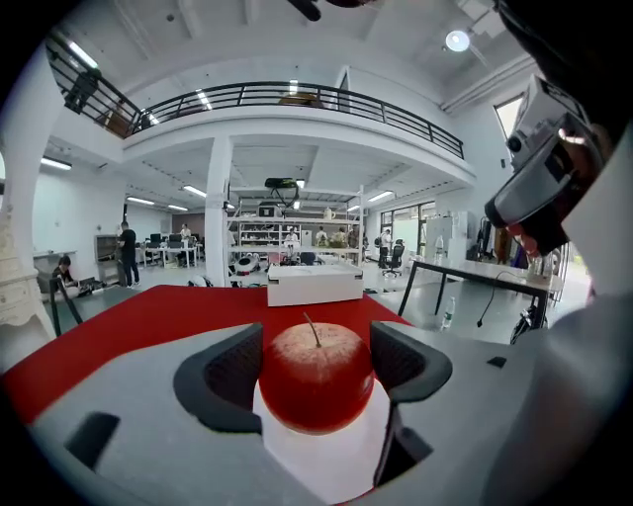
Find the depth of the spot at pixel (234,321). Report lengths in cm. 26.3 cm
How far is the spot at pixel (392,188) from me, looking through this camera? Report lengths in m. 4.411 m
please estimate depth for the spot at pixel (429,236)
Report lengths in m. 3.838 m
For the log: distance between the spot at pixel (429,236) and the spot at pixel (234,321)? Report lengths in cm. 505.5 cm
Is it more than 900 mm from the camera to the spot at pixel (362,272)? nope
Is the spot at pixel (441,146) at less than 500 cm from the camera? yep
